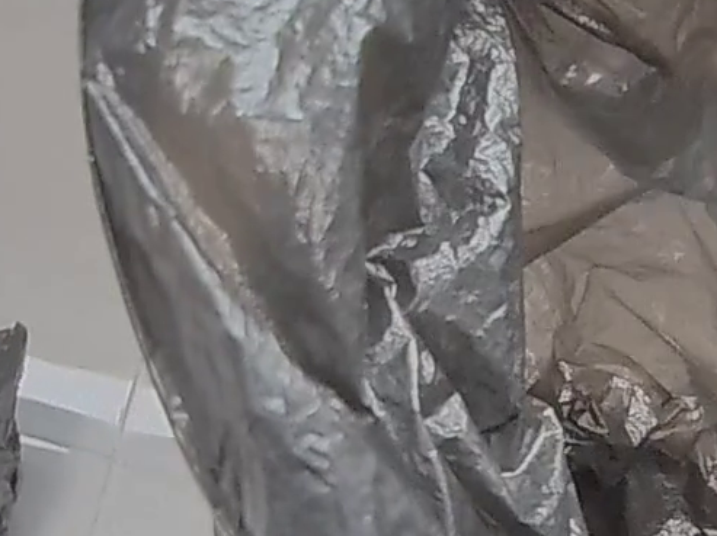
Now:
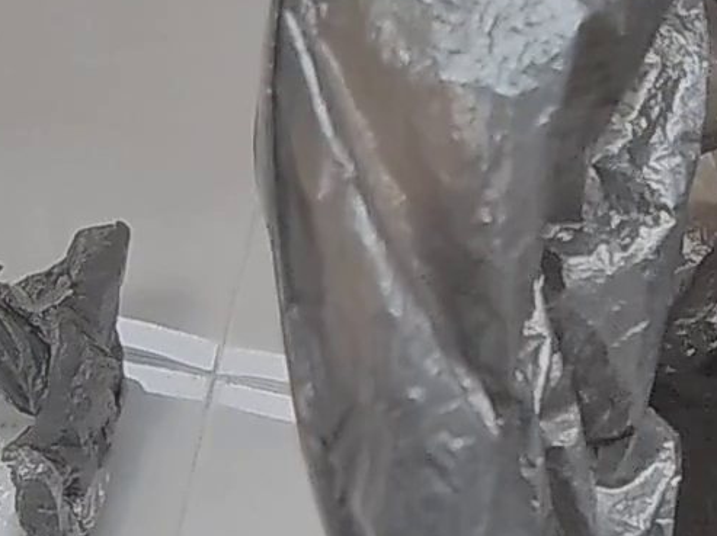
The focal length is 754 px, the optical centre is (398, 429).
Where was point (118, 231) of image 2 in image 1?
[16, 335]
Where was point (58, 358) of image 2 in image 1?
out of view
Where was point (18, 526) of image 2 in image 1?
out of view
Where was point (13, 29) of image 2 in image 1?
out of view
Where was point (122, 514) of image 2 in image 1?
out of view
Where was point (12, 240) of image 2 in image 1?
out of view
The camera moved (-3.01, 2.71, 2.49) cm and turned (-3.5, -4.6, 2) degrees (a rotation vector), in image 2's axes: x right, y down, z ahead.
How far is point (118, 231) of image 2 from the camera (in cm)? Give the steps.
Same point in image 1: (16, 335)
Lens distortion: too large to triangulate
Depth by eye ~ 29.8 cm
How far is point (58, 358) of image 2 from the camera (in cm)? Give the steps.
Same point in image 1: out of view, so can't triangulate
Depth by eye ~ 28.7 cm
